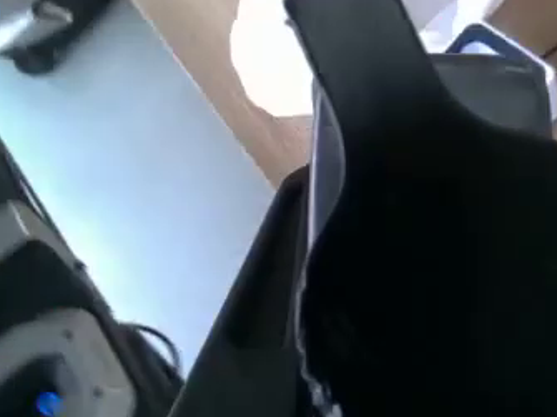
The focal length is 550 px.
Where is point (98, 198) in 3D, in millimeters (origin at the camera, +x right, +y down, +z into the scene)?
(-564, -32, 1842)

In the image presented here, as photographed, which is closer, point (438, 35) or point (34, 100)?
point (438, 35)

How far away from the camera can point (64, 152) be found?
2.002 metres

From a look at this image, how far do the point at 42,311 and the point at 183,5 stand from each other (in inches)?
15.72

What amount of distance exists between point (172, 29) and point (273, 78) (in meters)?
0.234

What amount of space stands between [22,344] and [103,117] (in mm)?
1598

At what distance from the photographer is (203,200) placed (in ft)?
5.377

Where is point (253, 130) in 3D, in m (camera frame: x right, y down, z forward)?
(-0.023, -0.081, 0.571)

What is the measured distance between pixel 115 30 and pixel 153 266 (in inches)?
38.71

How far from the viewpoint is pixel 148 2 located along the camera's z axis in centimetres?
73.2

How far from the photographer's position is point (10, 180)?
0.567 m

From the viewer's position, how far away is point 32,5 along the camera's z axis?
76.31 inches

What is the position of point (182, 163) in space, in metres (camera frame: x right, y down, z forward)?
(-0.285, -0.138, 1.725)

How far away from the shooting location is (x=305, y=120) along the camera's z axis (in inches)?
21.55

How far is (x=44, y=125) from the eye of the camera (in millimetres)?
2107

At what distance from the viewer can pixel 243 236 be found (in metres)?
1.526

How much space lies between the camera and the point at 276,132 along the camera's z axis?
556mm

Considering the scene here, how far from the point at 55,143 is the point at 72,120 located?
10.0 cm

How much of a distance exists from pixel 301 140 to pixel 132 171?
4.474 feet
